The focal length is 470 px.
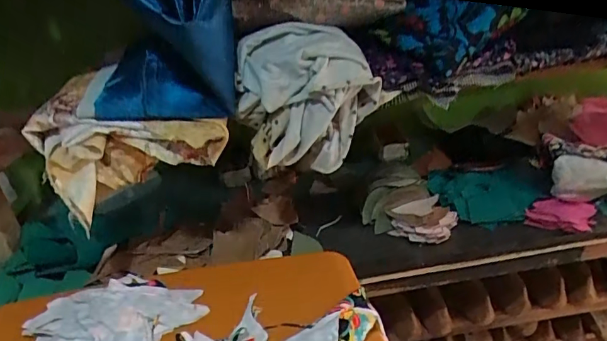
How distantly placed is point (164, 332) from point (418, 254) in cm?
39.2

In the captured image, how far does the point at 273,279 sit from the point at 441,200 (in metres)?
0.31

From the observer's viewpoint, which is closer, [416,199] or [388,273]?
[388,273]

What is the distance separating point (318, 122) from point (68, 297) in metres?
0.39

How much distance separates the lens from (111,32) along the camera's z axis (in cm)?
71.2

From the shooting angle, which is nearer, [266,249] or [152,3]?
[152,3]

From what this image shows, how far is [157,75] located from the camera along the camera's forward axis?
2.101 ft

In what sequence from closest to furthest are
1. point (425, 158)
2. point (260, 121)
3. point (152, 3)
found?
point (152, 3)
point (260, 121)
point (425, 158)

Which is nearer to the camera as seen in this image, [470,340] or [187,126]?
[187,126]

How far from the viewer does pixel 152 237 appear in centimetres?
81.8

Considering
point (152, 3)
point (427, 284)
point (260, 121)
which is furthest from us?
point (427, 284)

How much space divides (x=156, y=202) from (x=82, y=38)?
31.1 cm

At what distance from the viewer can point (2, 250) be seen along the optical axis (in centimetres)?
84.2

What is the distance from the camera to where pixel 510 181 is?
0.85 metres

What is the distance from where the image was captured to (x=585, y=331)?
1001 mm

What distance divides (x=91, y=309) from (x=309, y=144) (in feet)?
1.08

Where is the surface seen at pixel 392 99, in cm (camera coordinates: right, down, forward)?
(12.6, -10.0, 66.5)

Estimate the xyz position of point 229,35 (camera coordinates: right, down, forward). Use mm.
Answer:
(-88, -161, 560)

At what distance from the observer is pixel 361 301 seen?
52.2 centimetres

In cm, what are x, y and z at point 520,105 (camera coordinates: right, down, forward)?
(50.1, -15.1, 108.6)

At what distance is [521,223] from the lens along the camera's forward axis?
0.75 metres

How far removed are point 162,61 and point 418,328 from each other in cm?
62.3

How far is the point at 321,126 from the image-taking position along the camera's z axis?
612 mm
